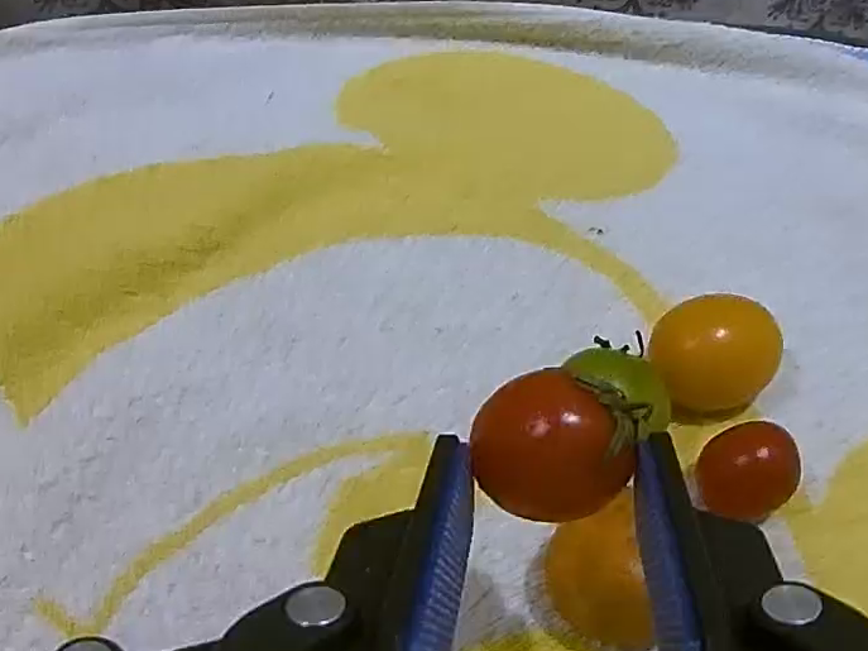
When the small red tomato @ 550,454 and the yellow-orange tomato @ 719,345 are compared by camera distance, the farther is the yellow-orange tomato.
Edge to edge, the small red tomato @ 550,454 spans 2.4cm.
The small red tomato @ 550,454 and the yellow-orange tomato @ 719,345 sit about 11.8cm from each other.
